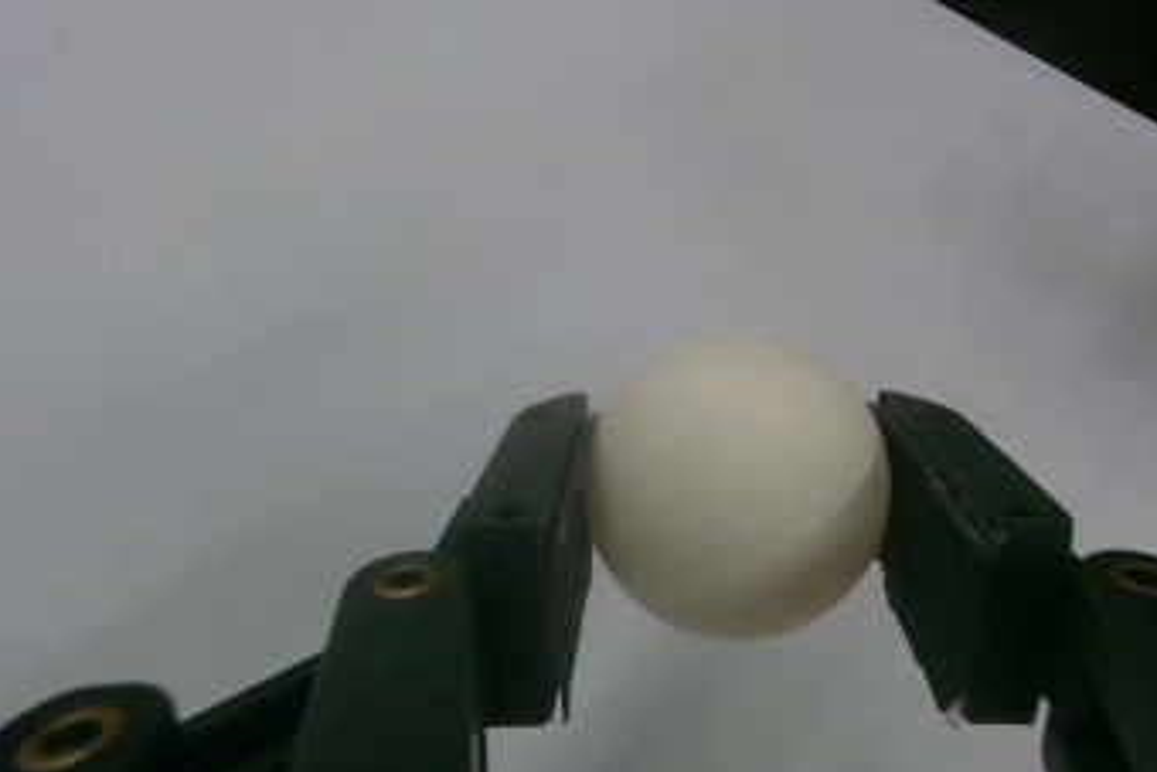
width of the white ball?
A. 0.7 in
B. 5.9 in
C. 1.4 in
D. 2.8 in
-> C
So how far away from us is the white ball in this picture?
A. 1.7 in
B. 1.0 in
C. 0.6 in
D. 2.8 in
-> D
